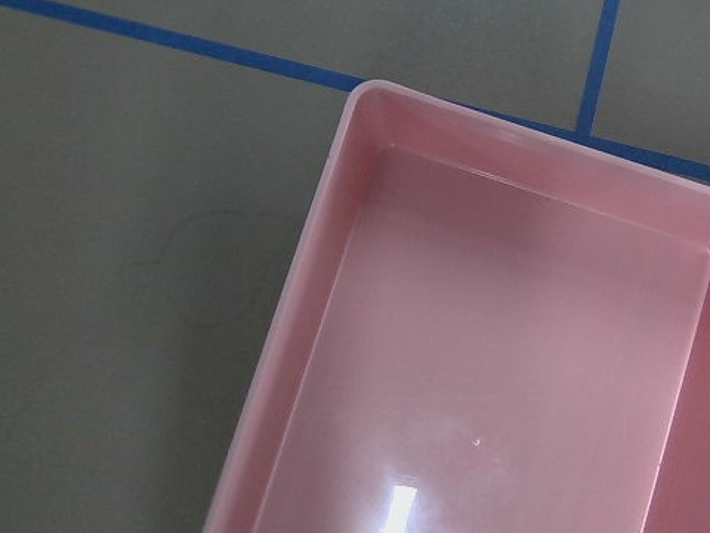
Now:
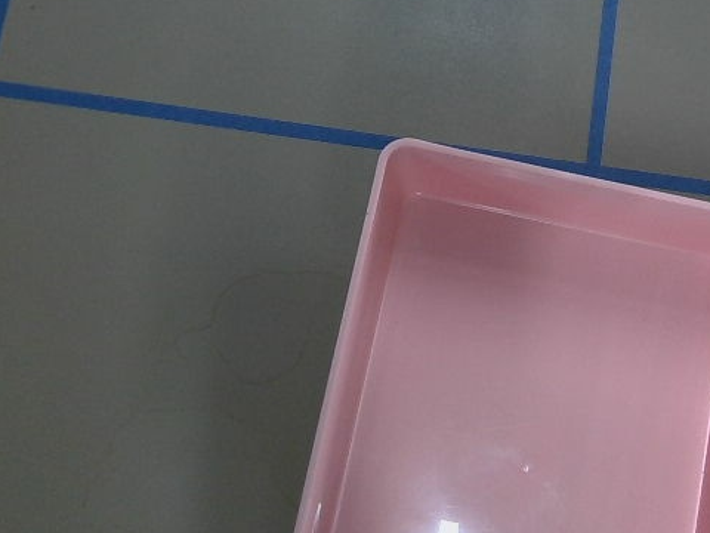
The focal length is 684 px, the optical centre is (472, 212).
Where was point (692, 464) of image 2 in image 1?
[650, 454]
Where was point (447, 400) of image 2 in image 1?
[402, 364]
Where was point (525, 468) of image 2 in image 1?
[476, 442]
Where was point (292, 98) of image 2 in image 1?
[268, 29]
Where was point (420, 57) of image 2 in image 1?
out of view
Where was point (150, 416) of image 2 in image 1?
[87, 350]
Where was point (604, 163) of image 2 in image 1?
[593, 133]
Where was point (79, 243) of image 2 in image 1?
[27, 160]
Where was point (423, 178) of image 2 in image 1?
[398, 127]
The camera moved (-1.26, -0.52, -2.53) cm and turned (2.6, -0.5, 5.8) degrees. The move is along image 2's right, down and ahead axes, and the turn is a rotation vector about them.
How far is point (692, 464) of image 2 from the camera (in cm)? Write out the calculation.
Match in image 1: (650, 454)
Lens distortion: small
Corrected for the turn = (650, 454) rotated by (-2.6, 0.5, -5.8) degrees = (685, 470)
Disparity in x = 685 - 692 = -7 px, too small to triangulate
Depth by eye: about 43.9 cm
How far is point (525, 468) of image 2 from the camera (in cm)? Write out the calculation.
Match in image 1: (476, 442)
Lens distortion: small
Corrected for the turn = (476, 442) rotated by (-2.6, 0.5, -5.8) degrees = (507, 475)
Disparity in x = 507 - 525 = -18 px
Pixels from centre = 507 - 472 = 35 px
Depth = (focal length * move right - pixels from centre * move ahead) / disparity = (684 * (-1.26) - 35 * (-2.53)) / (-18) = (-861.84 - (-88.55)) / (-18) = -773.29 / (-18) = 43.0 cm
